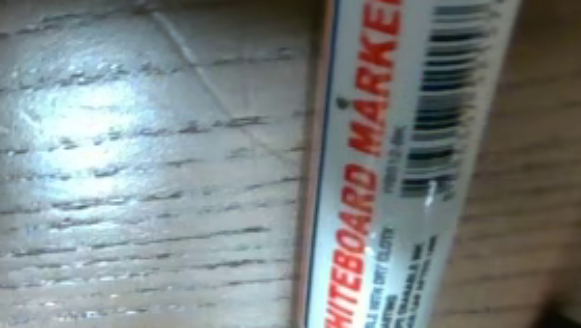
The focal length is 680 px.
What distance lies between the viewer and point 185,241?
0.284 feet

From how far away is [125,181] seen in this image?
0.08 meters

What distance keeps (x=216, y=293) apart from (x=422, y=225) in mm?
36

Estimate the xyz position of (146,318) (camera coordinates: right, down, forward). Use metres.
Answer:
(-0.021, 0.022, 0.096)

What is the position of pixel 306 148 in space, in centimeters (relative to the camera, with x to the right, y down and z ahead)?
(0.2, -0.2, 7.9)

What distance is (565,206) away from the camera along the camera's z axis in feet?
0.29

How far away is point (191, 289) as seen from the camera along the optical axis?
92mm

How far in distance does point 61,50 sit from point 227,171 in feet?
0.08

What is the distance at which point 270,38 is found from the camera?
0.227 ft

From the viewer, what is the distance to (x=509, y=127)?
0.259ft

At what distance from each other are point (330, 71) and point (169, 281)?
0.04m

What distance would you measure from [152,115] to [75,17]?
1.4cm

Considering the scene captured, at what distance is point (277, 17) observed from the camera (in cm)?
6.8

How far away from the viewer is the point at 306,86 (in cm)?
7.3

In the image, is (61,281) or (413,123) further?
(61,281)

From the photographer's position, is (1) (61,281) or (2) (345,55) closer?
(2) (345,55)

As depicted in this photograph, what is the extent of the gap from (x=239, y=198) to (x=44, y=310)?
0.114 ft

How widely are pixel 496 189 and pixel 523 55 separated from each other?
0.061 ft

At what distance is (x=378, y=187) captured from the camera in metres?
0.07

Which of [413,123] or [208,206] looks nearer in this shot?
[413,123]

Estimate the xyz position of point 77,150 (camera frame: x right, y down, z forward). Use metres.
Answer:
(-0.025, -0.002, 0.076)
